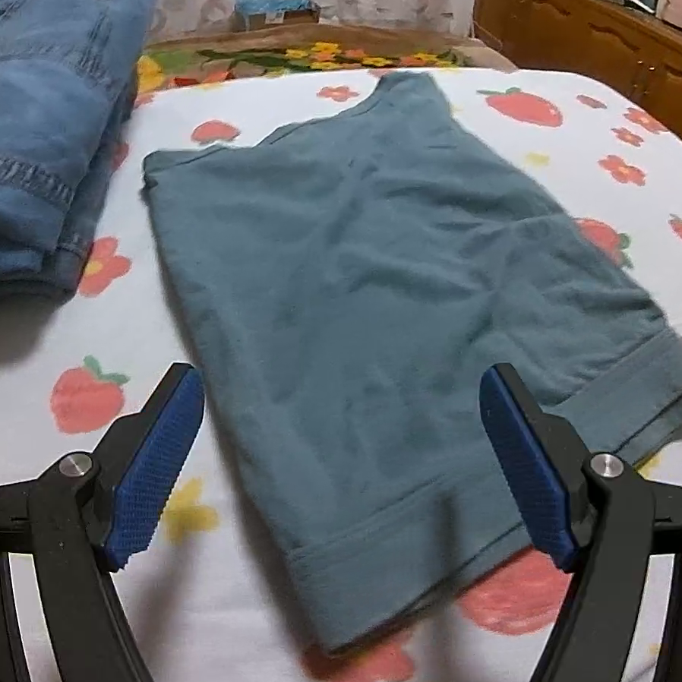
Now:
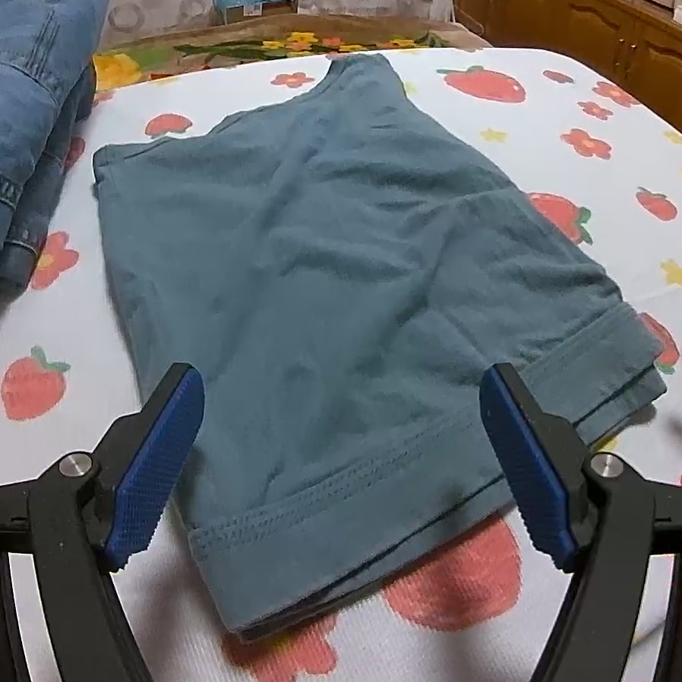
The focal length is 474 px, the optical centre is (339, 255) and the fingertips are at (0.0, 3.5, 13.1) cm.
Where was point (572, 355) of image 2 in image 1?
[625, 375]
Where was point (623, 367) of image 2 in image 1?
[670, 388]
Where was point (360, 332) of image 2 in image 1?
[431, 350]
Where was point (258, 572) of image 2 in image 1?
[359, 588]
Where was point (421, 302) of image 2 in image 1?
[486, 322]
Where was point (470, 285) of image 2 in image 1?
[530, 307]
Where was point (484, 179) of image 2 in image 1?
[539, 204]
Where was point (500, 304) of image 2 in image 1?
[558, 325]
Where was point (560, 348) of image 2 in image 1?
[615, 368]
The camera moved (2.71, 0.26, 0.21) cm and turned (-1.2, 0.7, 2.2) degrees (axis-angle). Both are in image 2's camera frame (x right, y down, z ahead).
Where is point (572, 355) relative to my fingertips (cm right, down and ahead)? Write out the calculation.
In image 1: (625, 375)
Lens distortion: too large to triangulate
Depth ≈ 16.0 cm
Right of the camera ≈ 8.8 cm
Down from the camera ≈ 3.7 cm
From the fingertips = (right, down, depth) - fingertips = (8.8, 3.7, 16.0) - (0.0, 3.5, 13.1) = (8.8, 0.2, 2.9) cm
Between the fingers? no
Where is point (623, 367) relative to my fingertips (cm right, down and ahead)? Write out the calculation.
In image 1: (670, 388)
Lens distortion: too large to triangulate
Depth ≈ 15.2 cm
Right of the camera ≈ 10.8 cm
Down from the camera ≈ 4.2 cm
From the fingertips = (right, down, depth) - fingertips = (10.8, 4.2, 15.2) - (0.0, 3.5, 13.1) = (10.8, 0.7, 2.1) cm
Between the fingers? no
